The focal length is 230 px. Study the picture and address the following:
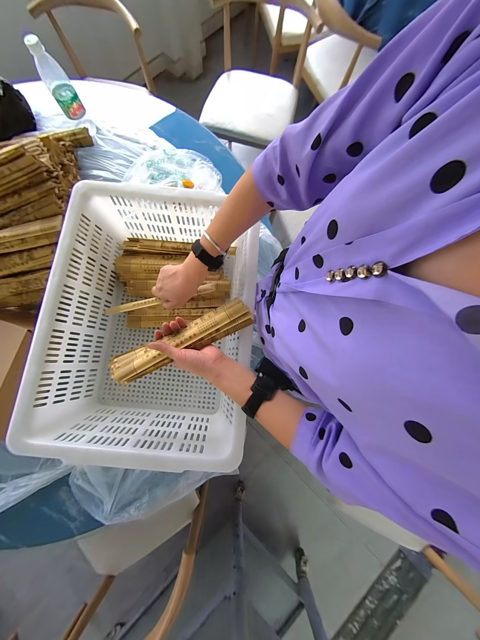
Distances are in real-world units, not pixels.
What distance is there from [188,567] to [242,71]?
1928 mm

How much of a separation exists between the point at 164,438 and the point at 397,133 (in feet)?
1.775

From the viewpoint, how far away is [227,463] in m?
0.414

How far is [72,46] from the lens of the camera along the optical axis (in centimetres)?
105.5

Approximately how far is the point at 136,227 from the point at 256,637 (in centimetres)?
123.4

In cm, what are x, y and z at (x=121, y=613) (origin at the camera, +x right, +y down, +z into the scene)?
(-62.2, 152.7, 125.7)

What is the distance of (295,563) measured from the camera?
116.6 centimetres

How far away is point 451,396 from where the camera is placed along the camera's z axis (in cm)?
15.6

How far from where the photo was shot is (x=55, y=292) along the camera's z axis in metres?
0.447

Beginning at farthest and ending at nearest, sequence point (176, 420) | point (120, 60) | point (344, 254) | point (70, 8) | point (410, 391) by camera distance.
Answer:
point (120, 60) → point (70, 8) → point (176, 420) → point (344, 254) → point (410, 391)

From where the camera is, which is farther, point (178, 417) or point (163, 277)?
point (178, 417)

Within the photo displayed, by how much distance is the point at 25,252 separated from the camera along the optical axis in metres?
0.486

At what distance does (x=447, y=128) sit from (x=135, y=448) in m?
0.543

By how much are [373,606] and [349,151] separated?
6.166 feet

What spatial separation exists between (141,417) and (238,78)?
1.553 metres

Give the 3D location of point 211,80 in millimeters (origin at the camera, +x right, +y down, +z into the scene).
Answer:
(-205, -1693, 1539)

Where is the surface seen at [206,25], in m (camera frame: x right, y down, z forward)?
(-0.237, -2.045, 1.500)

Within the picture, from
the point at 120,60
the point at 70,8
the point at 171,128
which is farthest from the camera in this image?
the point at 120,60

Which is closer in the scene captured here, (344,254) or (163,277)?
(344,254)

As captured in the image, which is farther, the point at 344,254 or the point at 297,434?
the point at 297,434

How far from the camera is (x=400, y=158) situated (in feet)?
0.527

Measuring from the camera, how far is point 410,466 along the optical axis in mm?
199

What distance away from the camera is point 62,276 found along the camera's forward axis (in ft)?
1.490
